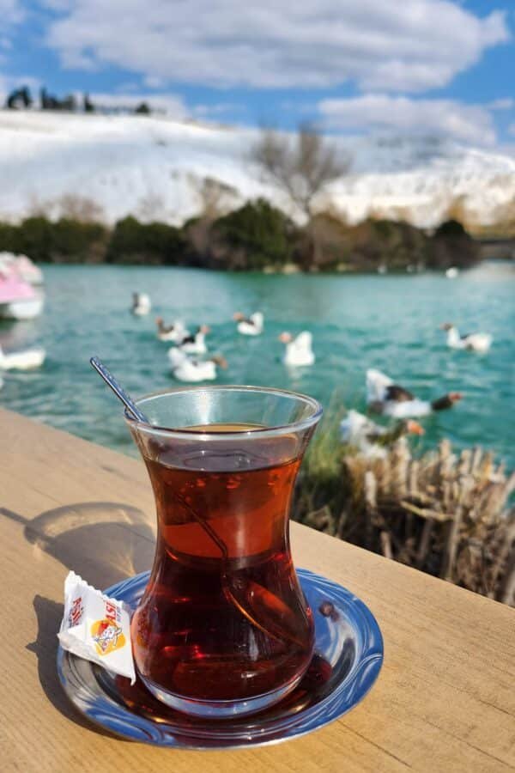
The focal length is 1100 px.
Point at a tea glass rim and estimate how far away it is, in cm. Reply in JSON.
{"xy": [229, 434], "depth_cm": 29.7}
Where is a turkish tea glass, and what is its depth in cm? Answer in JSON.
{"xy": [224, 548], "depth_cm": 31.8}
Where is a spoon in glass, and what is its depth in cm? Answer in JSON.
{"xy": [231, 584], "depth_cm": 32.0}
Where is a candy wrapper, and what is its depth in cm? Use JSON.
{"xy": [96, 627], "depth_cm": 33.4}
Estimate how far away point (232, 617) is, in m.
0.320
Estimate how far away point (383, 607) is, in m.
0.374
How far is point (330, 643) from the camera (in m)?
0.346
